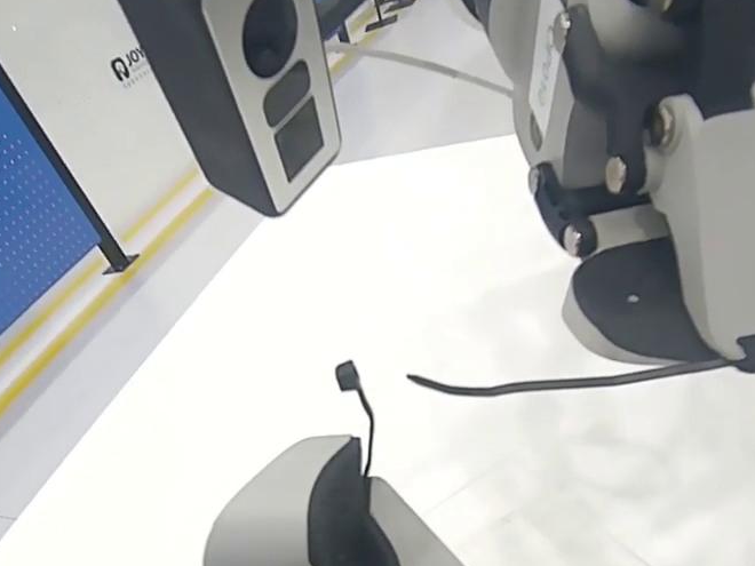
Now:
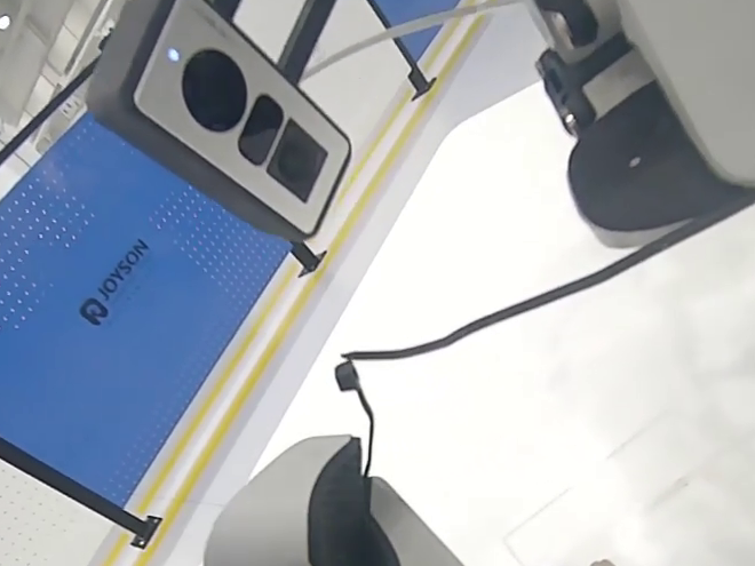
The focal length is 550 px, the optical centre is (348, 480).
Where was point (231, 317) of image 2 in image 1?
[19, 302]
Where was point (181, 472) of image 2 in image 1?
out of view
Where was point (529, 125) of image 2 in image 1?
[380, 191]
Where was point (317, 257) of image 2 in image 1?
[127, 259]
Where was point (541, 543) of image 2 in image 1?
hidden
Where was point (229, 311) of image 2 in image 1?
[17, 295]
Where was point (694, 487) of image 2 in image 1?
[518, 524]
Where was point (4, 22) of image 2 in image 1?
out of view
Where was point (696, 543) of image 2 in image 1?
out of view
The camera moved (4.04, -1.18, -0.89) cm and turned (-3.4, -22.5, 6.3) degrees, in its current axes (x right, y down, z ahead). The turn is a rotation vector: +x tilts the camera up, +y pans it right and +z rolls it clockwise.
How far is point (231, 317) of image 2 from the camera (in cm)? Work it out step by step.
Same point in image 1: (19, 302)
Lens distortion: too large to triangulate
Depth ≈ 237.6 cm
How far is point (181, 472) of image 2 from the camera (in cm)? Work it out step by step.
Same point in image 1: out of view, so can't triangulate
Depth ≈ 223.8 cm
